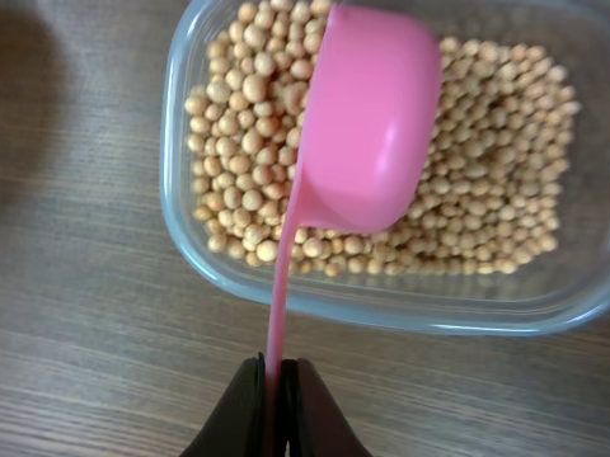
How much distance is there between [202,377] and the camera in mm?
225

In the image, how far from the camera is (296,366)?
86 mm

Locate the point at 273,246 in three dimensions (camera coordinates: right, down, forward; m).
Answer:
(-0.011, 0.006, 0.144)

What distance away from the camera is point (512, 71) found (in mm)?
161

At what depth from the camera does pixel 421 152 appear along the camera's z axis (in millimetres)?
111

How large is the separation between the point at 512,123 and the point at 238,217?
0.113 m

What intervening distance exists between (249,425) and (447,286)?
110 mm

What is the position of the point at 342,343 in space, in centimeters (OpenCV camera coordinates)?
(1.9, 6.0, 21.6)

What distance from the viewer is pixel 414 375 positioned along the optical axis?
215 mm

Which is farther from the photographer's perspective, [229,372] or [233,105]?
[229,372]

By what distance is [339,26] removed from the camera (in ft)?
0.366

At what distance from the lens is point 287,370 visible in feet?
0.280

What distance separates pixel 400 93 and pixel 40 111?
7.93 inches

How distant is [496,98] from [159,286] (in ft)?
0.600

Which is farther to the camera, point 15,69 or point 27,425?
point 27,425

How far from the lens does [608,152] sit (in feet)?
0.469

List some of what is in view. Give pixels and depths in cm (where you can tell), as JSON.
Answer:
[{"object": "pink scoop", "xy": [370, 127], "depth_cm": 10.7}, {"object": "clear tub", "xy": [178, 217]}, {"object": "beans", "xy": [486, 191], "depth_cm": 16.8}]

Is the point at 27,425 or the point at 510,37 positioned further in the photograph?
the point at 27,425
